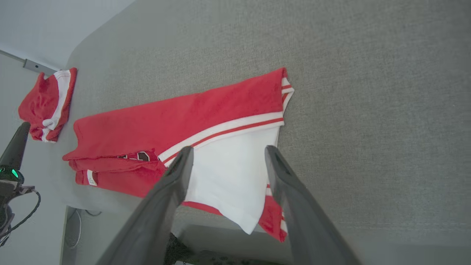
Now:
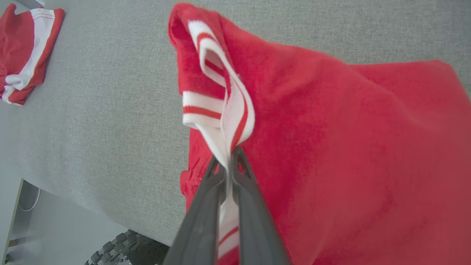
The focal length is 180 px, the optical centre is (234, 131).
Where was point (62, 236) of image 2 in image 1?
out of view
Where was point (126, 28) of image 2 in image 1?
[115, 66]
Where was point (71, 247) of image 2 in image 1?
out of view
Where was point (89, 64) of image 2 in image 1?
[96, 97]
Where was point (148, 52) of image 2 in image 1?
[129, 76]
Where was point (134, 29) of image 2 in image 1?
[119, 65]
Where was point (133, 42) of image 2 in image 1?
[119, 73]
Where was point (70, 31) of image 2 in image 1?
[82, 81]
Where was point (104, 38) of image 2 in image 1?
[103, 77]
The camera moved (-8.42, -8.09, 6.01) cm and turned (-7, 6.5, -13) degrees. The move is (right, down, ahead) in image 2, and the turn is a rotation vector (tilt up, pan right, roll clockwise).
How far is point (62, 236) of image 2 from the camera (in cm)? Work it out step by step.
Same point in image 1: out of view, so can't triangulate
Depth ≈ 73.9 cm
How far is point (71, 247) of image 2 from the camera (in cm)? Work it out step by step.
Same point in image 1: out of view, so can't triangulate
Depth ≈ 71.2 cm
